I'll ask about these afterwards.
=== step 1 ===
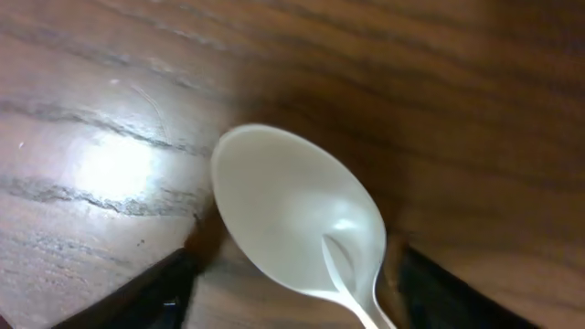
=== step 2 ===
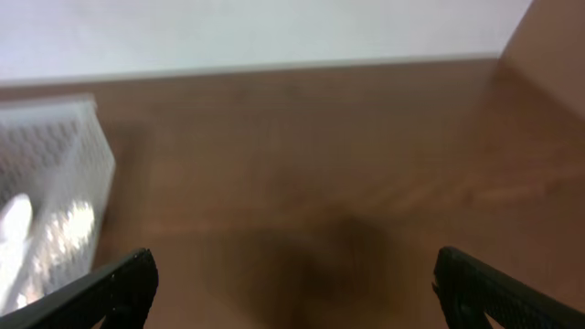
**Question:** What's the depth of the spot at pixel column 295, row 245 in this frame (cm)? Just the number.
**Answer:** 31.2

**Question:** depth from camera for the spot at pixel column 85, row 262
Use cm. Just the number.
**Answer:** 28.5

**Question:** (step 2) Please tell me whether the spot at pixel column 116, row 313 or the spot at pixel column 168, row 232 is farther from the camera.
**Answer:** spot at pixel column 168, row 232

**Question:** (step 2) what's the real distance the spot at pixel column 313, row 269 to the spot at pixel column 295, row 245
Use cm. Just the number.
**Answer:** 3.3

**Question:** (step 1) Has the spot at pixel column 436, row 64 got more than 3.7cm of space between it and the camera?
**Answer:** Yes

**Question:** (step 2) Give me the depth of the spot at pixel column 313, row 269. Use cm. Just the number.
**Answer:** 29.4

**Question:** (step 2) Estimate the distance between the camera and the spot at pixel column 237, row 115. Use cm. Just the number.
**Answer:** 46.4

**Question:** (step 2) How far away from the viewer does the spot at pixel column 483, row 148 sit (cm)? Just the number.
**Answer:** 41.8

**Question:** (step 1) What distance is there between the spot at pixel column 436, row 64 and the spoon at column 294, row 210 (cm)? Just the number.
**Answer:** 5.2

